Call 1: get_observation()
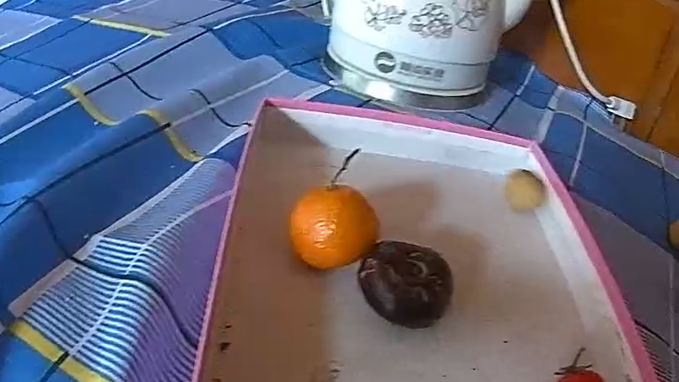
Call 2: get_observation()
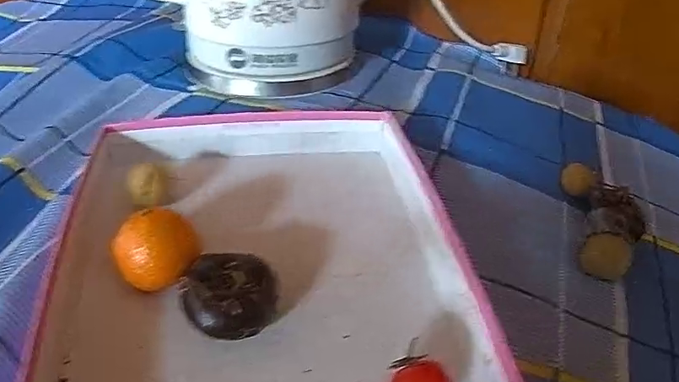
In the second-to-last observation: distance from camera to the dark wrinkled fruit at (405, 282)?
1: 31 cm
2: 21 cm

2: 21 cm

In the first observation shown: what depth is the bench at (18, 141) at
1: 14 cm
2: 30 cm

2: 30 cm

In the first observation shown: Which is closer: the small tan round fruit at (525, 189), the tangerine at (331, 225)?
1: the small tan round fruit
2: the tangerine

2: the tangerine

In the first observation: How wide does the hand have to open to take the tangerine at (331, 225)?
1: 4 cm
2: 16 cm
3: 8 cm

1: 4 cm

